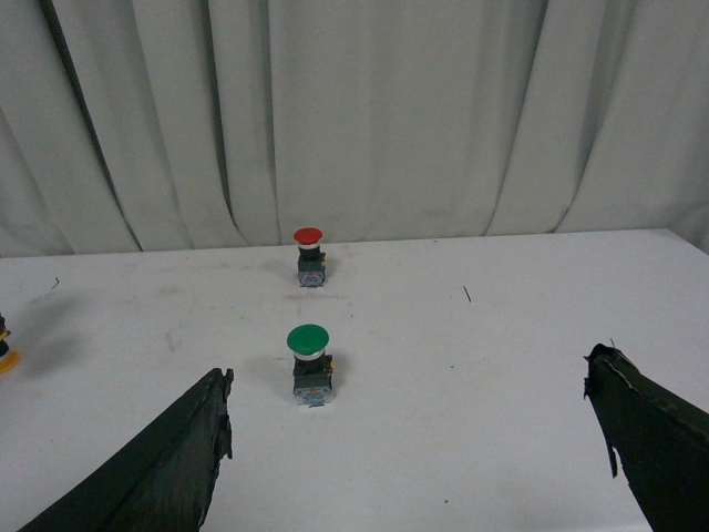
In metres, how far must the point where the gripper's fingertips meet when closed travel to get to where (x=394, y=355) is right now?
0.397

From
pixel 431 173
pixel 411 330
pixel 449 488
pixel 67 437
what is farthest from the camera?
pixel 431 173

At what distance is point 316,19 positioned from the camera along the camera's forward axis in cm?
52.7

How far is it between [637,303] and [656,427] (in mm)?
569

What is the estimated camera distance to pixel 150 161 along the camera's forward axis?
0.616 metres

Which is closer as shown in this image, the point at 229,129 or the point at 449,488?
the point at 449,488

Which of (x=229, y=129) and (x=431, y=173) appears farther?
(x=431, y=173)

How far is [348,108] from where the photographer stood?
0.588 meters

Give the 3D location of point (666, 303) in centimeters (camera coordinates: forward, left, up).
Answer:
(55.8, -39.7, -4.0)

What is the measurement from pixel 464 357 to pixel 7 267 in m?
0.704

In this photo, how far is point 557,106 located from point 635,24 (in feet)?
0.396

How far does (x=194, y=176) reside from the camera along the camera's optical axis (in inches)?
24.52

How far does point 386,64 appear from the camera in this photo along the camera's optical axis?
1.833 ft

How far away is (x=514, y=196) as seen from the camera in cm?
67.4

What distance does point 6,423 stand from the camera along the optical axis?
1.389 feet

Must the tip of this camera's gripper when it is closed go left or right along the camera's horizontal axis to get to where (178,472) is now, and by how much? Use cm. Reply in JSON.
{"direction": "left", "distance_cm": 3.9}

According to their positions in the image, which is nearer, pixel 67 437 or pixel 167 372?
pixel 67 437

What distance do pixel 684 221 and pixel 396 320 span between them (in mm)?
542

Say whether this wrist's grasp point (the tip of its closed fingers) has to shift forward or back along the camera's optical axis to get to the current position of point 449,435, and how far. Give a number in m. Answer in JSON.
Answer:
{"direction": "forward", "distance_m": 0.296}

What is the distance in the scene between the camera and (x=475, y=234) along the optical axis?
2.367ft

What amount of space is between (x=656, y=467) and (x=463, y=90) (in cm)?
57.2

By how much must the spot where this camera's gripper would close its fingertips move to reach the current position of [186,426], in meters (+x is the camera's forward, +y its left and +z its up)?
(-0.021, 0.038, -0.005)

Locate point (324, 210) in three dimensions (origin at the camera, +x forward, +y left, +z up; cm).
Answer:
(68.0, 4.8, 9.5)

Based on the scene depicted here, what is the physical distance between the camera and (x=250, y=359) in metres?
0.489

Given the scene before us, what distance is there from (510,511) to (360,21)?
1.762 feet

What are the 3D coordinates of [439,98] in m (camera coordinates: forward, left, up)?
(0.582, -0.111, 0.229)

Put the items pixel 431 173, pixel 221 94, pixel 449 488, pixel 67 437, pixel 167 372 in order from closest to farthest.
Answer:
pixel 449 488 → pixel 67 437 → pixel 167 372 → pixel 221 94 → pixel 431 173
